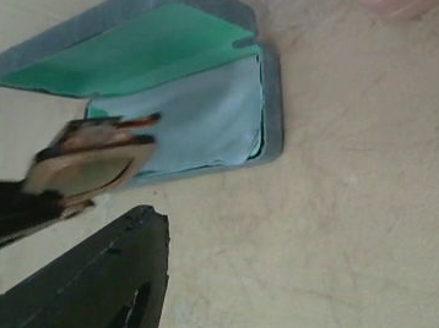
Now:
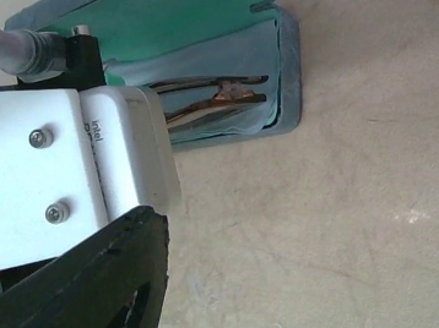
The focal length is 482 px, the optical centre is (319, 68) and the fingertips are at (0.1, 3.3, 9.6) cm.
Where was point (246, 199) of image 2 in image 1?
[231, 228]
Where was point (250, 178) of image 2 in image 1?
[235, 207]
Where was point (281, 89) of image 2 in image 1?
[264, 122]
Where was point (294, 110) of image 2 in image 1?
[277, 141]
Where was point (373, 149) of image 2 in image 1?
[352, 177]
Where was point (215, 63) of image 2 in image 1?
[199, 96]
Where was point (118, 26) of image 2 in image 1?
[104, 62]
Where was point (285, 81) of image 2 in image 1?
[267, 113]
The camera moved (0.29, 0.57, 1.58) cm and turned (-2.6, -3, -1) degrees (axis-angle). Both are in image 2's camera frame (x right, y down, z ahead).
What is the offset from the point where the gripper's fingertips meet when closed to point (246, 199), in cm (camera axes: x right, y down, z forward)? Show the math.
Match in image 1: (231, 228)
Lens distortion: small
Corrected for the turn = (231, 228) rotated by (2.6, 3, 1) degrees = (255, 202)
Disparity in x = 255 - 246 = 9 px, too small to triangulate
Estimated depth ~ 25.4 cm
Right of the camera = (x - centre x) * depth / focal length = (246 - 319) * 25.4 / 482 = -3.8 cm
Down from the camera = (y - centre y) * depth / focal length = (199 - 68) * 25.4 / 482 = 6.9 cm
From the fingertips = (right, down, depth) - fingertips = (-3.8, 6.9, 25.4) - (0.1, 3.3, 9.6) = (-3.9, 3.6, 15.8) cm
Between the fingers? no
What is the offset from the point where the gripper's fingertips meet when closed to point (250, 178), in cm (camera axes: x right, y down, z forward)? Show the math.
Match in image 1: (235, 207)
Lens distortion: small
Corrected for the turn = (235, 207) rotated by (2.6, 3, 1) degrees = (259, 181)
Disparity in x = 259 - 250 = 9 px, too small to triangulate
Estimated depth ~ 25.5 cm
Right of the camera = (x - centre x) * depth / focal length = (250 - 319) * 25.5 / 482 = -3.7 cm
Down from the camera = (y - centre y) * depth / focal length = (178 - 68) * 25.5 / 482 = 5.8 cm
From the fingertips = (right, down, depth) - fingertips = (-3.7, 5.8, 25.5) - (0.1, 3.3, 9.6) = (-3.8, 2.5, 15.9) cm
Between the fingers? no
